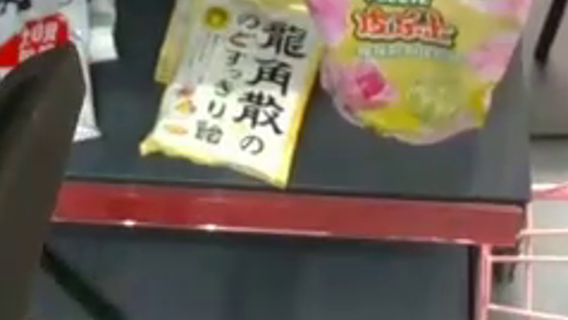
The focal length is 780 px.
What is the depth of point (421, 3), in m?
0.566
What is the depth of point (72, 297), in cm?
102.9
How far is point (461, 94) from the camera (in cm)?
62.9
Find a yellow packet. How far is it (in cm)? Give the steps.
Location: (251, 53)
Edges: (177, 68), (303, 102)
Size in pixels = √((303 − 177)² + (102 − 68)²) = 131 px
True size ≈ 11.7 cm
Depth = focal length × true size / size in pixels = 780 × 11.7 / 131 = 69.7 cm
